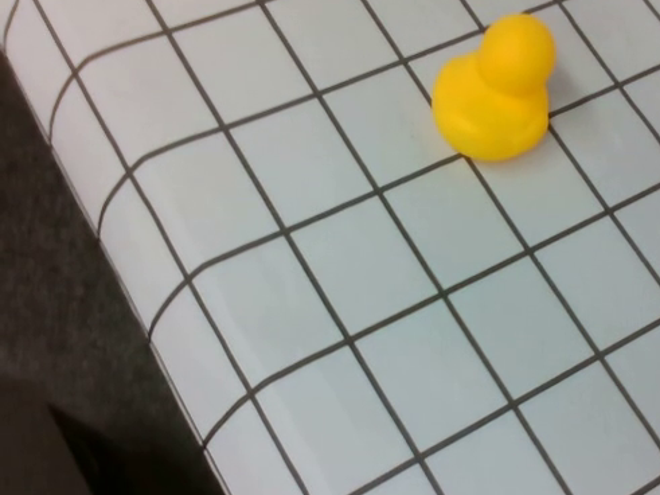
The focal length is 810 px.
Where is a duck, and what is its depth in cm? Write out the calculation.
Pixel: (495, 84)
Edge pixels: (493, 24), (493, 160)
Span in the image = 160 − 24 = 136 px
Physical span ≈ 4.9 cm
Depth = focal length × physical span / span in the image = 810 × 4.9 / 136 = 29.2 cm
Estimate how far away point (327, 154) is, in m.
0.32
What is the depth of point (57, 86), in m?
0.32
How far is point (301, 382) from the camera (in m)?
0.28
